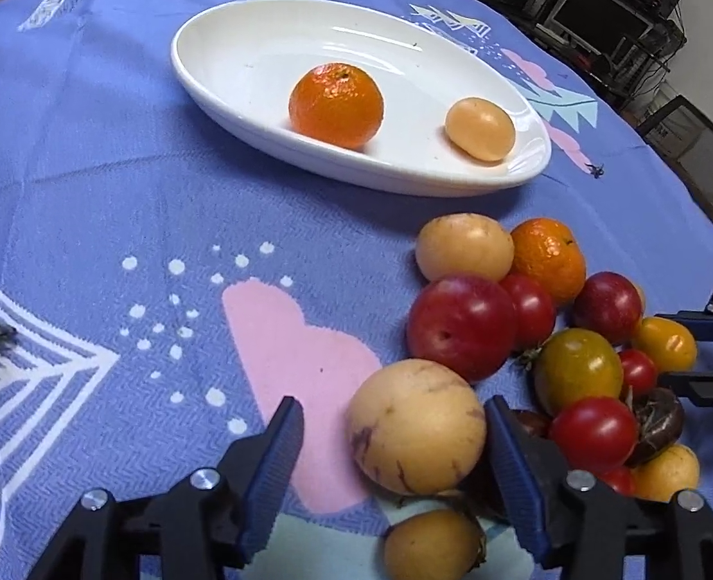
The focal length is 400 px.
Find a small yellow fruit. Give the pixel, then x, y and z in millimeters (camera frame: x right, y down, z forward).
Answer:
(431, 550), at (19, 69, 87)

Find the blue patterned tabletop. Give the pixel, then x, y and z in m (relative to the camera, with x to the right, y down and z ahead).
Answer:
(70, 163), at (-0.143, -0.063, 0.150)

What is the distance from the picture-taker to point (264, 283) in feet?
0.49

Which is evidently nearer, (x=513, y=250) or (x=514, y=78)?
(x=513, y=250)

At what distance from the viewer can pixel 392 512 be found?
0.11 metres

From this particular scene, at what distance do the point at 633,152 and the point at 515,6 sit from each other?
1.30 m

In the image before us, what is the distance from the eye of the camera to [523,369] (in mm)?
158

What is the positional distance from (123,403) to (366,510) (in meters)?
0.08

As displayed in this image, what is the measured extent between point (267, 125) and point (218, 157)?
0.152 feet

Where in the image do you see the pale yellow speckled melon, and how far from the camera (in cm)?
(417, 429), 9.7 cm

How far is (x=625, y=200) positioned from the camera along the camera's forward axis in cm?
29.6

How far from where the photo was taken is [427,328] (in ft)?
0.42

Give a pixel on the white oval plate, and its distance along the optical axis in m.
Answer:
(211, 68), 0.205 m

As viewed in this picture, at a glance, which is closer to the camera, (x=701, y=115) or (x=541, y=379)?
(x=541, y=379)

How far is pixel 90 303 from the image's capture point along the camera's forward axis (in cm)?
12.1

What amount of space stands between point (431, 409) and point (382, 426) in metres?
0.01

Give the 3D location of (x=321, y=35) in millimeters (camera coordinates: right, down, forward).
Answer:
(-33, -212, 279)

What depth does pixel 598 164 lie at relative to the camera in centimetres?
32.3

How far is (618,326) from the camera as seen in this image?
15.6 cm

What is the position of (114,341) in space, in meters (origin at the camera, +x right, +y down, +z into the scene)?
(-0.084, 0.017, 0.117)

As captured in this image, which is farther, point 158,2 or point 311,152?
point 158,2
